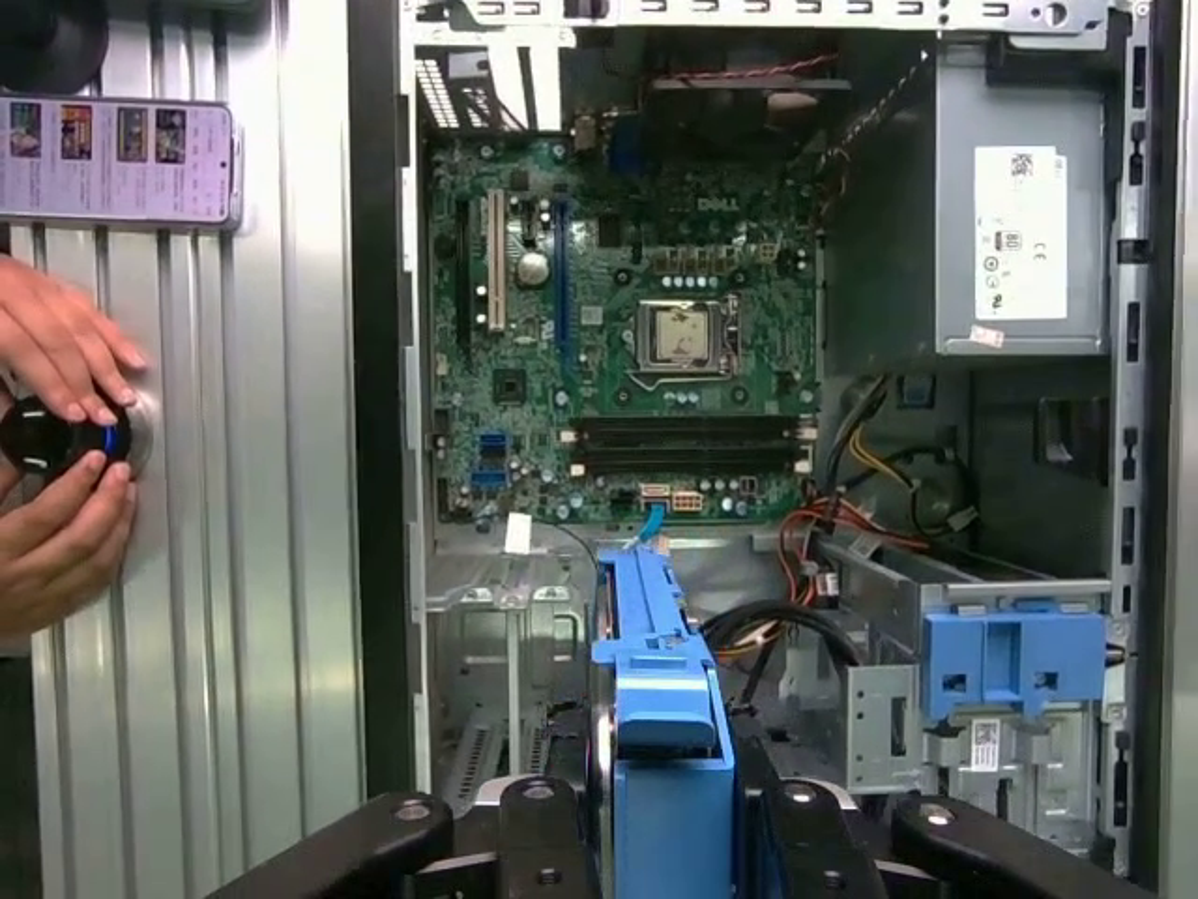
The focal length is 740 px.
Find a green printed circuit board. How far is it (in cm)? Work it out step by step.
Pixel: (626, 323)
Opposite edges: (623, 175), (623, 523)
Size in pixels = 523 - 175 = 348 px
True size ≈ 22.0 cm
Depth = focal length * true size / size in pixels = 740 * 22.0 / 348 = 46.8 cm
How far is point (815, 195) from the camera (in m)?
0.47
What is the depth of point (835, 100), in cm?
34.4
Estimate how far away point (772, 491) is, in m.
0.48
